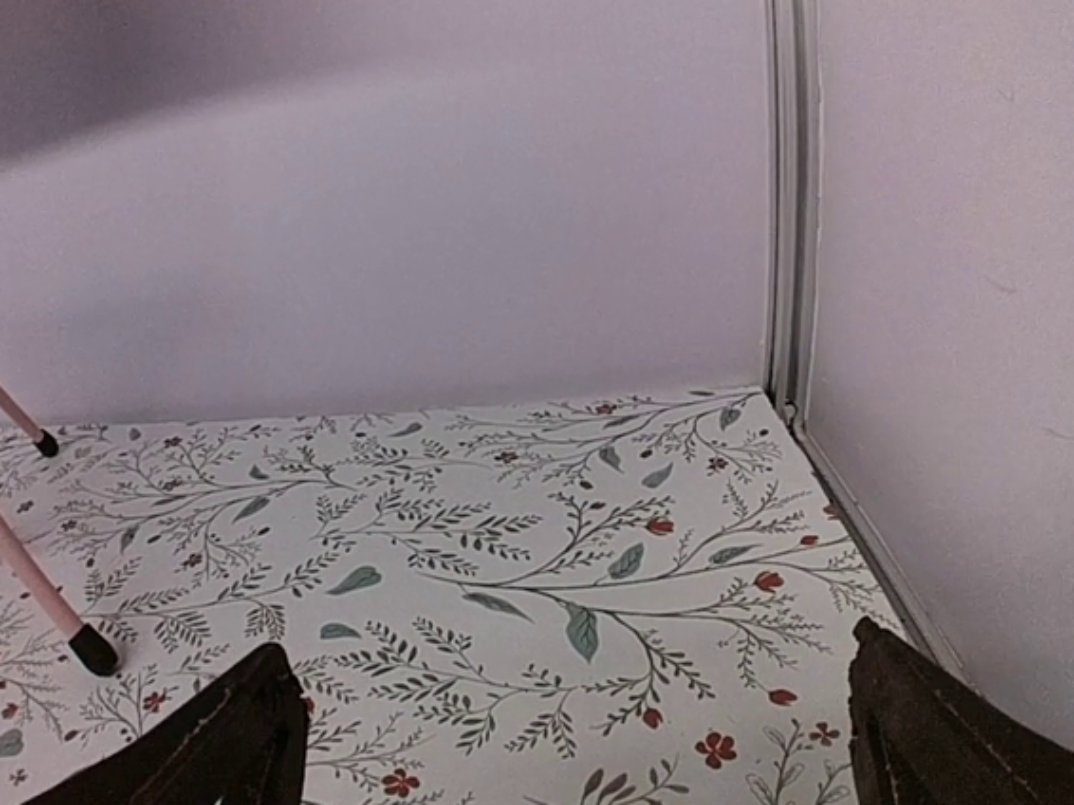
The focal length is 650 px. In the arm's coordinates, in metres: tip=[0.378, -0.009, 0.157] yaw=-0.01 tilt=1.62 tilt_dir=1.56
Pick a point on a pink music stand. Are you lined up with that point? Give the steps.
Pink music stand: at (93, 650)
Spot straight below the gripper: below the image
Gap right in the image ~ -0.255 m
Gap up in the image ~ 0.102 m
Image right, in the arm's axes = (cos(yaw), sin(yaw)) = (cos(-0.01), sin(-0.01)) = (1.000, -0.010)
Image up, in the arm's axes = (-sin(yaw), cos(yaw)) = (0.010, 1.000)
Move = gap right * image right + gap up * image up = -0.255 * (1.000, -0.010) + 0.102 * (0.010, 1.000) = (-0.254, 0.105) m
Target = tip + move = (0.378, -0.009) + (-0.254, 0.105) = (0.124, 0.096) m
Distance to move = sqrt((-0.254)**2 + 0.105**2) = 0.275 m
Lined up (within 0.02 m)? 0.275 >= 0.02, so no
